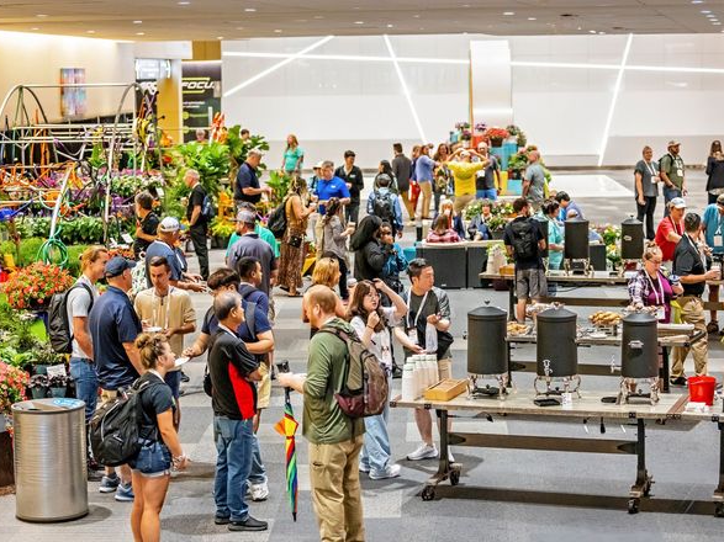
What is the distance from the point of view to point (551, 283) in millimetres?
15127

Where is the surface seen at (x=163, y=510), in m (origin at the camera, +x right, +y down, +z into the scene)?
(-1.26, 1.53, 8.76)

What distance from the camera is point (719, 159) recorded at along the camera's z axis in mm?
24083

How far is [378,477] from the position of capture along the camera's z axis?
30.6ft

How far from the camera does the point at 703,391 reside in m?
8.56

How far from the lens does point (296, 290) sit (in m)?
17.5

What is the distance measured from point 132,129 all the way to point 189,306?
30.9ft

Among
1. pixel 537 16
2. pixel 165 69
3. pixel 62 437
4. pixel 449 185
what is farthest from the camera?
pixel 165 69

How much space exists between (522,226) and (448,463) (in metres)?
5.07

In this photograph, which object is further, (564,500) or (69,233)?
(69,233)

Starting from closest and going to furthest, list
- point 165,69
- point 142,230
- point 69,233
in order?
point 142,230 < point 69,233 < point 165,69

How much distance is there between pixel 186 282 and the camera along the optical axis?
11.8 metres

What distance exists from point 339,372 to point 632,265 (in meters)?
7.79

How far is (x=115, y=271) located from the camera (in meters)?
8.74

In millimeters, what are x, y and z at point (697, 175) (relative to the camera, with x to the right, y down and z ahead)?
(9139, -2604, 37377)

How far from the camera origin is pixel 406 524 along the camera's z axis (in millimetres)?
8397

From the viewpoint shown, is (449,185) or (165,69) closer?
(449,185)

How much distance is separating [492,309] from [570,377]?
69 cm

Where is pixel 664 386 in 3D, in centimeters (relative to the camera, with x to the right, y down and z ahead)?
(244, 93, 1107)

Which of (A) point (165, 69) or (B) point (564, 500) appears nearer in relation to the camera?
(B) point (564, 500)

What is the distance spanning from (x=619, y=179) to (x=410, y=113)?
6.96m

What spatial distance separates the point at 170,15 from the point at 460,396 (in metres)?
11.3

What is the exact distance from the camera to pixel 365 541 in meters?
7.97
